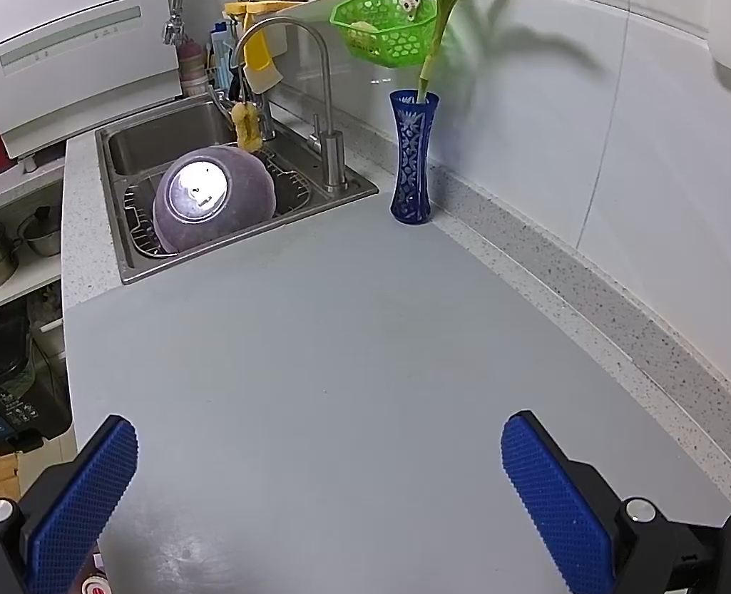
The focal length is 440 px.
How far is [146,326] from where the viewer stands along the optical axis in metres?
0.46

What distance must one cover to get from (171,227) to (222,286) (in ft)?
0.58

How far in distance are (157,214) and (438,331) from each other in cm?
46.1

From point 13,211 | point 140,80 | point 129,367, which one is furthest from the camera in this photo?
point 13,211

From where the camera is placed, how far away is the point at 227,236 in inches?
22.65

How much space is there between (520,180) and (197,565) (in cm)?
51.1

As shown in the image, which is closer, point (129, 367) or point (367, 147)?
point (129, 367)

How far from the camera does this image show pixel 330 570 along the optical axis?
279mm

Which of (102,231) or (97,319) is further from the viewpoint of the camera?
(102,231)

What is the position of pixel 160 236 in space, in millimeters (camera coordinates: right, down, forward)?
(-311, -94, 616)

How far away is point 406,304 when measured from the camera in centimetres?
48.7

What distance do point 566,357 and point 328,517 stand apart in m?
0.29

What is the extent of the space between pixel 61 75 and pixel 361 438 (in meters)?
1.12

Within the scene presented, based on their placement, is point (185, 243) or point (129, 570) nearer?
point (129, 570)

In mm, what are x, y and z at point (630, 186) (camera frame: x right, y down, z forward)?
(260, -105, 361)

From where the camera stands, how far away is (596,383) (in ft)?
1.31

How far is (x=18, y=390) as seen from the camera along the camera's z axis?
3.276ft

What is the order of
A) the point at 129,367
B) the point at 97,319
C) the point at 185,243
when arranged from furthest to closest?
the point at 185,243, the point at 97,319, the point at 129,367

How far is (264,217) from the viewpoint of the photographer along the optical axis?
64.5 centimetres

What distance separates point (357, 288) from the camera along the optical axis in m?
0.50

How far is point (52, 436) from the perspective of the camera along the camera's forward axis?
1173 mm

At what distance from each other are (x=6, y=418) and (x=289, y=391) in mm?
1261

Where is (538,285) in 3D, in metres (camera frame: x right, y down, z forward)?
(0.210, -0.014, 0.505)
